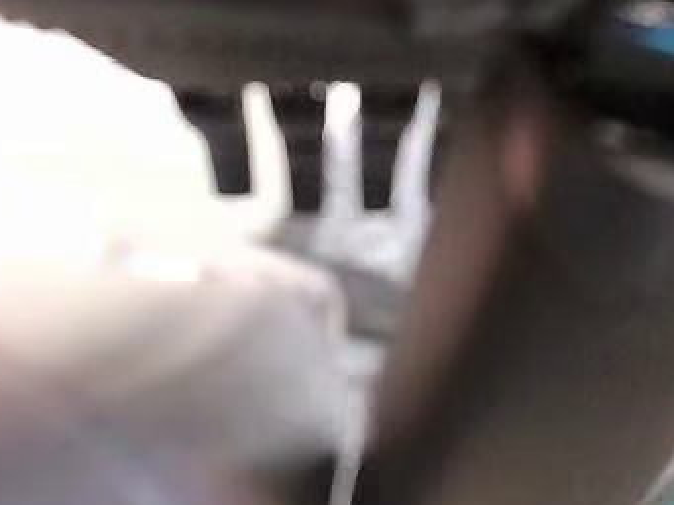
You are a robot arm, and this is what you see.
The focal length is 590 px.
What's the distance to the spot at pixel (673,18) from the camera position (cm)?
5 cm

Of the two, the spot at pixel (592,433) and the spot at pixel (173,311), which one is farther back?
the spot at pixel (173,311)

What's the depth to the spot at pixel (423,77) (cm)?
7 cm

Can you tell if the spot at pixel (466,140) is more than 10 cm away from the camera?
no

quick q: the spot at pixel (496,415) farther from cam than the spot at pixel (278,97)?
no

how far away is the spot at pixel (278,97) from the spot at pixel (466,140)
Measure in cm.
8 cm

